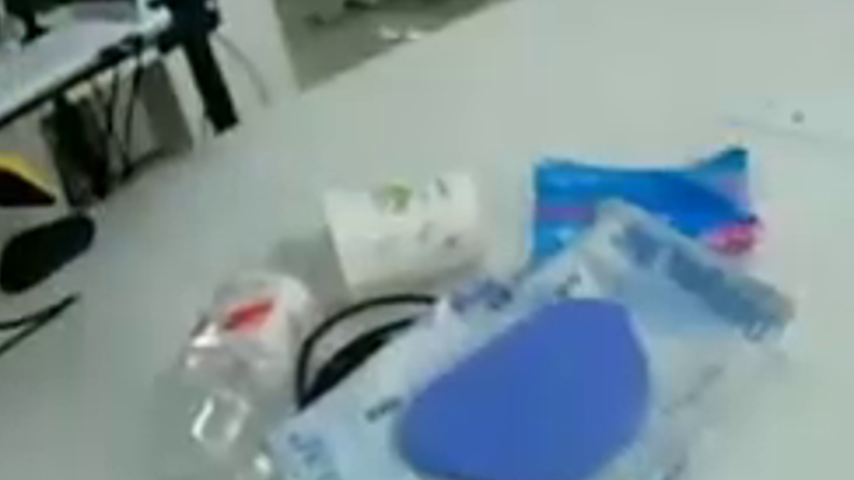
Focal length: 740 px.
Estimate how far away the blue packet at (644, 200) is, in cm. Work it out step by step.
Physical span ~ 12.3 cm
Opposite edges: (532, 203), (746, 199)
Span in pixels = sqrt((746 - 532)**2 + (203 - 199)**2) = 214 px
Depth = focal length * physical span / span in pixels = 740 * 12.3 / 214 = 42.5 cm
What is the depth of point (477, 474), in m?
0.272
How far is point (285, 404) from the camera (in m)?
0.327
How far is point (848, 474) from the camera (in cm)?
25.7
